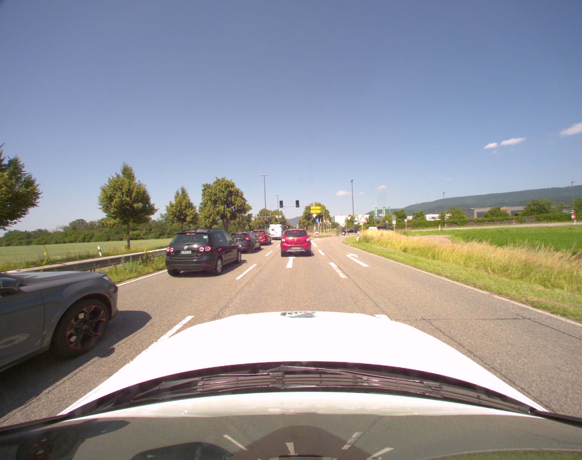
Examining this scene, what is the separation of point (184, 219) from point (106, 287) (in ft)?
133

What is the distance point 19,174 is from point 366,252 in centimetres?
2549

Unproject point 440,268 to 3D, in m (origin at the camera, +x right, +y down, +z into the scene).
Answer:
(4.99, 1.34, 7.47)

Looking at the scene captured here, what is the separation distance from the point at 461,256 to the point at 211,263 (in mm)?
9961

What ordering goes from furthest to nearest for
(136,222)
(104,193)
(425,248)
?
(136,222) > (104,193) > (425,248)

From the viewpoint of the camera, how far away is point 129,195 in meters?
26.4

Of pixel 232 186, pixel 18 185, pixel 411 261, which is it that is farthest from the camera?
pixel 232 186

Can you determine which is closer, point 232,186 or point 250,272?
point 250,272

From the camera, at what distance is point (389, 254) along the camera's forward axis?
11462 mm

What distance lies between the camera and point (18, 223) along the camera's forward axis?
1578cm

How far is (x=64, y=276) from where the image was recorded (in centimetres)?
270

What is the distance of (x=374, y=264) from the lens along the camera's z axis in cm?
896

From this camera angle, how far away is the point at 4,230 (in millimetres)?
15343

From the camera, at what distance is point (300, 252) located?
41.2ft

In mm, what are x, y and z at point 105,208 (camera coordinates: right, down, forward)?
(-22296, -2350, 25556)

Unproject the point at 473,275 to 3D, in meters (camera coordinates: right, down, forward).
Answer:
(5.45, 1.39, 6.65)

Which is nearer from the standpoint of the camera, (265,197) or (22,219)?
(22,219)

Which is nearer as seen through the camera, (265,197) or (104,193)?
(104,193)

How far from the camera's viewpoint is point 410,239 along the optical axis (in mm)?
16283

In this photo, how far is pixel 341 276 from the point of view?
6892 millimetres

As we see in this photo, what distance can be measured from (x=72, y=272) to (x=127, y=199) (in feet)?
94.2

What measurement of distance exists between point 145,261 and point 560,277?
1314 cm

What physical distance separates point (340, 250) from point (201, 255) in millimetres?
9964
